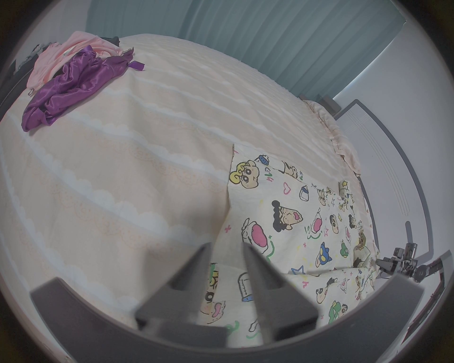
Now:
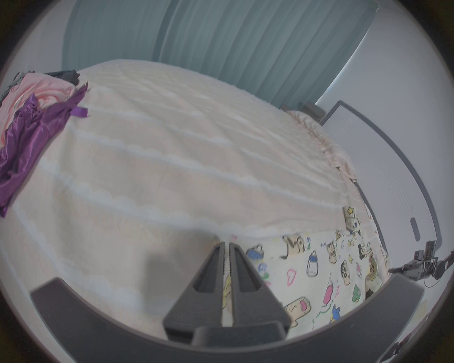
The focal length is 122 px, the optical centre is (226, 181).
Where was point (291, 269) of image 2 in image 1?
[286, 183]
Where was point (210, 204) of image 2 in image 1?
[235, 129]
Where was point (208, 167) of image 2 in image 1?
[235, 113]
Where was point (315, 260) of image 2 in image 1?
[306, 192]
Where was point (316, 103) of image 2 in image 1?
[333, 98]
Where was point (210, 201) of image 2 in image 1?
[235, 128]
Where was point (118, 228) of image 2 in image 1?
[179, 125]
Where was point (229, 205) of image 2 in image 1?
[247, 134]
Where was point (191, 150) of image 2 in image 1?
[223, 102]
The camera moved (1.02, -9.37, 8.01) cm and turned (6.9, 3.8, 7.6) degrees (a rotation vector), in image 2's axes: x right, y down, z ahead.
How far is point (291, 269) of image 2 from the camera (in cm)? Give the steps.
In image 1: (286, 183)
Lens distortion: too large to triangulate
Depth ~ 12.3 cm
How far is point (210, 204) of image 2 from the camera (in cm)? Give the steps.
In image 1: (235, 129)
Lens distortion: small
Corrected for the turn = (235, 129) rotated by (-6.9, -3.8, -7.6) degrees = (221, 145)
Parallax in y = 145 - 204 = -59 px
Pixels from centre = 145 - 181 = -36 px
Depth = (focal length * move down - pixels from centre * move ahead) / parallax = (122 * (-9.37) - (-36) * 8.01) / (-59) = (-1143.14 - (-288.36)) / (-59) = -854.78 / (-59) = 14.5 cm
